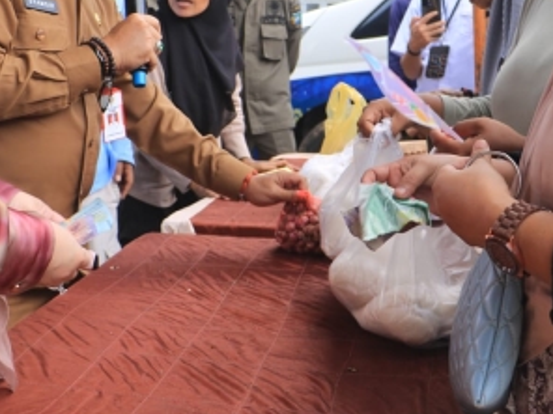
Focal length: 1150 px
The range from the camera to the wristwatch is 1.14 m.
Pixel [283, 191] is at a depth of 1.91 m.
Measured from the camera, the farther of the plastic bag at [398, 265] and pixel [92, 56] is pixel [92, 56].
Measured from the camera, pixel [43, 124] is 1.83 m away.
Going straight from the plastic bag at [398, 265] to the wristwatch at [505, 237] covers 0.34 m.
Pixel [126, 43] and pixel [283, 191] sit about 0.36 m from each other.
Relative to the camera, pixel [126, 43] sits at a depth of 1.88 m.
